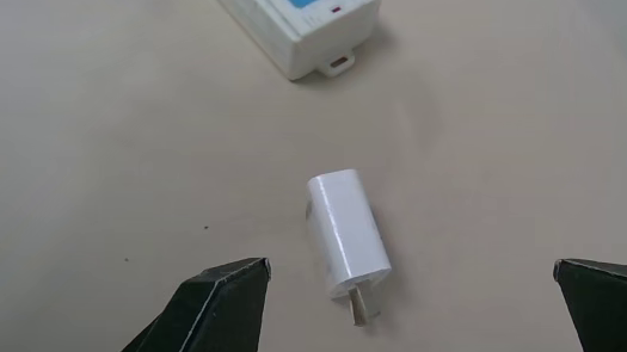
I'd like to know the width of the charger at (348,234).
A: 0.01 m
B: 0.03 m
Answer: B
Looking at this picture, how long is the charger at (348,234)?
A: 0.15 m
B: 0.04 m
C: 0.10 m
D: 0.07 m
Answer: D
